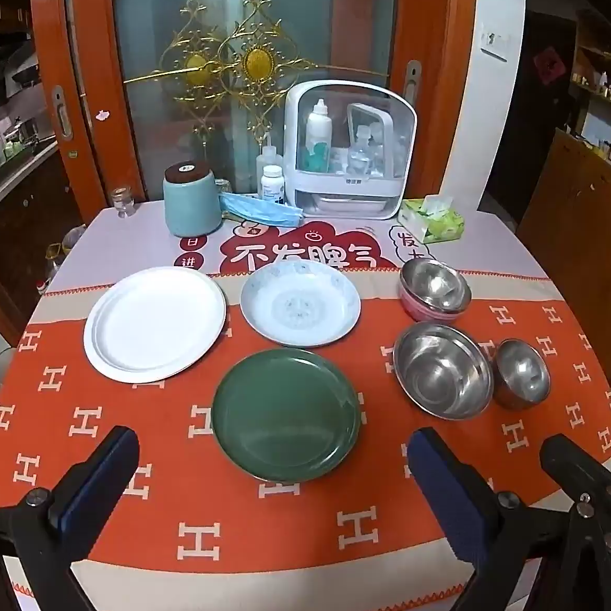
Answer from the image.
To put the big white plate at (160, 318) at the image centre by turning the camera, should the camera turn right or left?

left

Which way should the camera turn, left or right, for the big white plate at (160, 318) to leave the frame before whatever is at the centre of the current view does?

right

